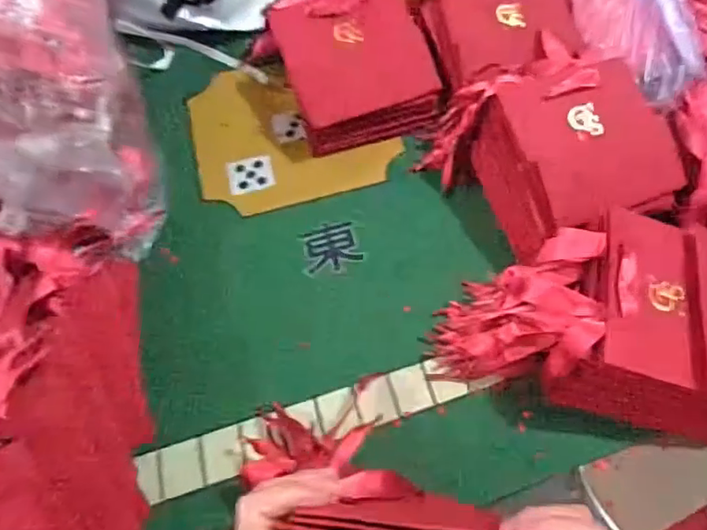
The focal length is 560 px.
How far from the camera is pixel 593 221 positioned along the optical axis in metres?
0.436

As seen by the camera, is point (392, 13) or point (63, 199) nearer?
point (63, 199)

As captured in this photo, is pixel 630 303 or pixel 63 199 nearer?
pixel 630 303

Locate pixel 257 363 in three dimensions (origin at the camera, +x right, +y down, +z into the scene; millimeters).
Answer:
(-82, 89, 537)

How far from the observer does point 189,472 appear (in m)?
0.469

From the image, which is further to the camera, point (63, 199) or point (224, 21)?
point (224, 21)

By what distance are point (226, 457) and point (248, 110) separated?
14.51 inches

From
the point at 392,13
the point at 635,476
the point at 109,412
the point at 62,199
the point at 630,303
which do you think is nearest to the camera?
the point at 630,303

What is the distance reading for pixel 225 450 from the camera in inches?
18.59

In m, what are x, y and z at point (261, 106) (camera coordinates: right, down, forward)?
(-0.098, -0.179, 0.649)

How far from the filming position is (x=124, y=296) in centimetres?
53.4

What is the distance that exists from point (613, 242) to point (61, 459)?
0.416 metres

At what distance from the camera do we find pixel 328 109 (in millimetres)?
586

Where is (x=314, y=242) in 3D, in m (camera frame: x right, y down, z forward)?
(-0.034, -0.023, 0.561)

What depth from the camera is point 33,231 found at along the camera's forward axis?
557 mm

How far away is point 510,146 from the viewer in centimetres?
48.8

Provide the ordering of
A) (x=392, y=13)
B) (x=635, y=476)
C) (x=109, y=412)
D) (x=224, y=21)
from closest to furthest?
(x=635, y=476), (x=109, y=412), (x=392, y=13), (x=224, y=21)

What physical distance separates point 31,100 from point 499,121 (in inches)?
14.67

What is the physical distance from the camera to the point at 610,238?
0.408 m

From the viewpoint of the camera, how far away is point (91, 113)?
0.462 m

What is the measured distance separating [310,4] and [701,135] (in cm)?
41.7

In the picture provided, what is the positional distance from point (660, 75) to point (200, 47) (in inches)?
20.96

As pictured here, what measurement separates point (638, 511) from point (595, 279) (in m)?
0.182
